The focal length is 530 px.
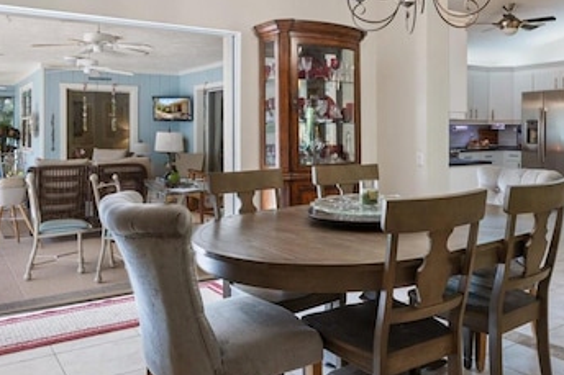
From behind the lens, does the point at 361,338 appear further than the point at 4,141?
No

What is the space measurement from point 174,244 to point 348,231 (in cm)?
87

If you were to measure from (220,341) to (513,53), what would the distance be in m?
8.58

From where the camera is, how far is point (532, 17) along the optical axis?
709 centimetres

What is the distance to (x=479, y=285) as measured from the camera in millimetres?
2455

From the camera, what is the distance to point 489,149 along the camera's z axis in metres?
8.46

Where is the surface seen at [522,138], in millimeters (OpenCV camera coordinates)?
(3754, -769, 8008)

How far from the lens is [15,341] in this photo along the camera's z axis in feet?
10.5

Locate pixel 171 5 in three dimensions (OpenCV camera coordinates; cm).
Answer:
(-81, -134, 385)

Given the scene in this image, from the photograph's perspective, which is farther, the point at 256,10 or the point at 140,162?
the point at 140,162

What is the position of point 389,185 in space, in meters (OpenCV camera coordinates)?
(1.06, -0.02, 5.19)

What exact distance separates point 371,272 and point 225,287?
1.48m

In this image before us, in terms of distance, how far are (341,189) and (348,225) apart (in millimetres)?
1196

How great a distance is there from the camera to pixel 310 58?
418cm

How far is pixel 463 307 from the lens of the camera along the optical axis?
195 cm

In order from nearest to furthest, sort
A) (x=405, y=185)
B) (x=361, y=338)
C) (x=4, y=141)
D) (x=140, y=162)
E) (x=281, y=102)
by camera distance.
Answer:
(x=361, y=338) < (x=281, y=102) < (x=405, y=185) < (x=140, y=162) < (x=4, y=141)

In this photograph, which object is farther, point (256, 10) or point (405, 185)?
point (405, 185)

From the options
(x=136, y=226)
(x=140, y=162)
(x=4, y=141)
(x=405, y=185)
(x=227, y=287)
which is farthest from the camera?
(x=4, y=141)

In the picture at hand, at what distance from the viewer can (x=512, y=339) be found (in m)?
3.01

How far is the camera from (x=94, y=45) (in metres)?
6.06

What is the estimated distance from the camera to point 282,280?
70.1 inches

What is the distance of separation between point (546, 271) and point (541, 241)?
16 cm

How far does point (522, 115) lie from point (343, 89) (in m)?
4.77
